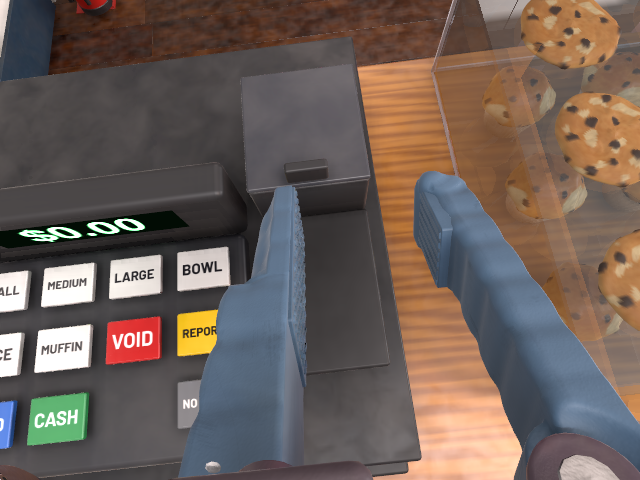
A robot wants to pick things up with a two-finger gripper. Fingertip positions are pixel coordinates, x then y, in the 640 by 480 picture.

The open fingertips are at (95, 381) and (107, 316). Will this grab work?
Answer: No

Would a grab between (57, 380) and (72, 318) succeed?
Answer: Yes

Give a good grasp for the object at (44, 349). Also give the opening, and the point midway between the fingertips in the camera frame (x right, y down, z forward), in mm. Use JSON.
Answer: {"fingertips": [[66, 318], [71, 380]], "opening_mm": 49, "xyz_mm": [-196, 85, 310]}

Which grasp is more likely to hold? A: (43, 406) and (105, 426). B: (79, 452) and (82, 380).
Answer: B

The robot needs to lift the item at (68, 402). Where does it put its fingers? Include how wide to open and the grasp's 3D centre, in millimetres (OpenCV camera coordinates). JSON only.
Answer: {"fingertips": [[66, 455], [67, 380]], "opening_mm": 52, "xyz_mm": [-188, 132, 295]}

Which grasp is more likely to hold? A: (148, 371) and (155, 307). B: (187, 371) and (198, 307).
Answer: A

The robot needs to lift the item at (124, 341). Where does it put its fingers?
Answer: [[136, 377], [138, 306]]

